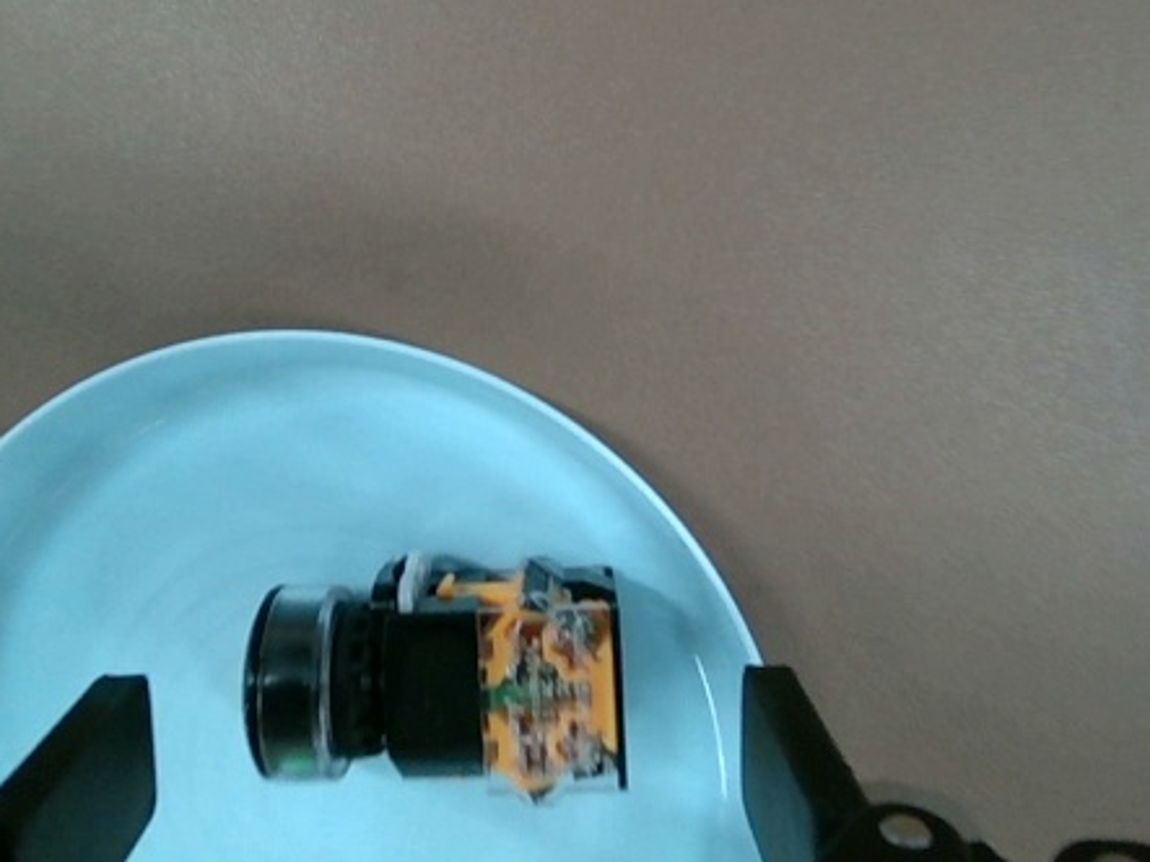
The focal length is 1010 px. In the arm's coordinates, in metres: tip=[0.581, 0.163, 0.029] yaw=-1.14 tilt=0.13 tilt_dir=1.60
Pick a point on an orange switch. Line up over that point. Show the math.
Orange switch: pixel (543, 681)
Going straight down, the gripper lands at: (467, 660)
Offset right in the picture: about 0.013 m
Offset up in the picture: about -0.005 m
Picture right, in the arm's axes = (cos(yaw), sin(yaw)) = (cos(-1.14), sin(-1.14)) = (0.418, -0.909)
Picture up, in the arm's axes = (-sin(yaw), cos(yaw)) = (0.909, 0.418)
Move = offset right * picture right + offset up * picture up = 0.013 * (0.418, -0.909) + (-0.005) * (0.909, 0.418) = (0.001, -0.014) m
Target = tip + move = (0.581, 0.163) + (0.001, -0.014) = (0.582, 0.149) m
Length of the move = sqrt(0.001^2 + (-0.014)^2) = 0.014 m
Lined up before the move (within 0.02 m)? 0.014 < 0.02, so yes
